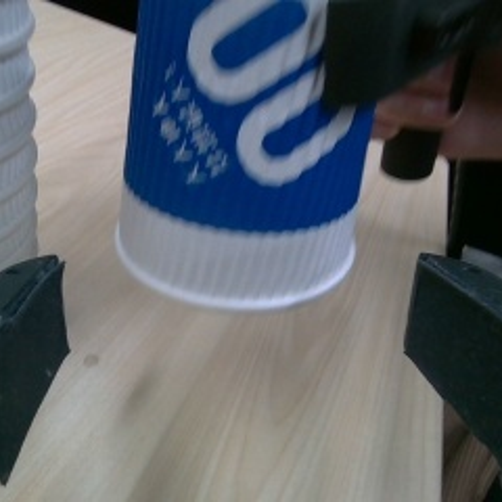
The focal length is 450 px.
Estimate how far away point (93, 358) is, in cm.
19.4
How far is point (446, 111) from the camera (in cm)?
18.0
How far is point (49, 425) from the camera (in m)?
0.168
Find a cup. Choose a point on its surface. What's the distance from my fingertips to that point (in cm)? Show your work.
Where the fingertips would meet: pixel (233, 277), depth ≈ 11.2 cm
Cup: pixel (245, 157), depth ≈ 10.1 cm
Forward = object depth - fingertip depth = 10.1 - 11.2 = -1.1 cm
Right of the fingertips ≈ 0.2 cm
Down from the fingertips ≈ -2.7 cm
Total distance = sqrt(forward^2 + right^2 + down^2) = sqrt((-1.1)^2 + 0.2^2 + (-2.7)^2) = 2.9 cm
